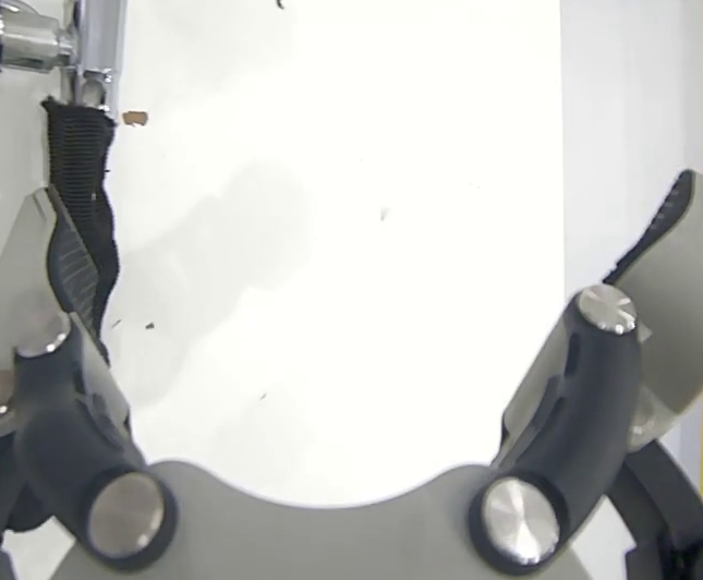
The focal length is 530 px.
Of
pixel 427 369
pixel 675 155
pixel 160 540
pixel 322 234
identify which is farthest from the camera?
pixel 675 155

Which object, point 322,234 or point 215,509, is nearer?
point 215,509

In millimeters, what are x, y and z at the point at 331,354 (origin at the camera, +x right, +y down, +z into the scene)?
(-9, 31, 265)

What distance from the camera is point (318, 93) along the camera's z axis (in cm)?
22.6

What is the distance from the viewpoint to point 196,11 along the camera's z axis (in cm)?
18.2

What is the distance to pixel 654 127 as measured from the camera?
73.79 inches

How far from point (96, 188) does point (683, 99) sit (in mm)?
2465

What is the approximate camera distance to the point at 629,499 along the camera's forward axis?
3.58 inches

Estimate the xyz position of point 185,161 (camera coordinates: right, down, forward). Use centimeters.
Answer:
(-6.3, -4.7, 19.5)

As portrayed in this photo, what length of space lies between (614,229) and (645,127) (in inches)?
17.13

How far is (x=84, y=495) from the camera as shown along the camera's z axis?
0.227ft

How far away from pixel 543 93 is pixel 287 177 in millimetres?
215

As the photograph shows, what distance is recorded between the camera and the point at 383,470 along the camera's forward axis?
305 millimetres

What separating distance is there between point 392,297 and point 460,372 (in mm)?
80

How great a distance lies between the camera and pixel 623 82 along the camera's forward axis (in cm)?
168.4

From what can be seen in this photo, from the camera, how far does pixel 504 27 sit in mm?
302

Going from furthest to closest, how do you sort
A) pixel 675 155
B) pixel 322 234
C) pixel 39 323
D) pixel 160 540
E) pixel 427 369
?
pixel 675 155 → pixel 427 369 → pixel 322 234 → pixel 39 323 → pixel 160 540

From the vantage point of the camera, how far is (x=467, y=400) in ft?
1.123

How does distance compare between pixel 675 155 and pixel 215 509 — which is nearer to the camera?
pixel 215 509

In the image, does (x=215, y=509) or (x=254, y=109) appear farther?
(x=254, y=109)

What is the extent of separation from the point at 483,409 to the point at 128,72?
0.943 feet

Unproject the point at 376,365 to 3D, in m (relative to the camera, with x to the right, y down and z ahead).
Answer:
(0.013, 0.039, 0.286)

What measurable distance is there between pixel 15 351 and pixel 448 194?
0.244 metres
